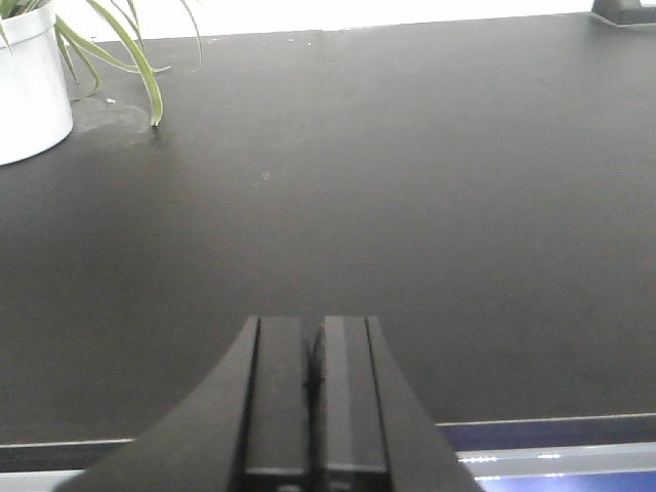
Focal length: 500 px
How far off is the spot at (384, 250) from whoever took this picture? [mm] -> 354mm
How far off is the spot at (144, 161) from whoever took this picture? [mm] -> 491mm
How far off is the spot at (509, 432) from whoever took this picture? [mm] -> 241mm
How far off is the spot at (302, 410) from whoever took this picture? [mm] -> 88mm
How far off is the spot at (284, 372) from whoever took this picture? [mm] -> 97mm
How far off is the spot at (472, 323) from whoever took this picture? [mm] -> 294mm
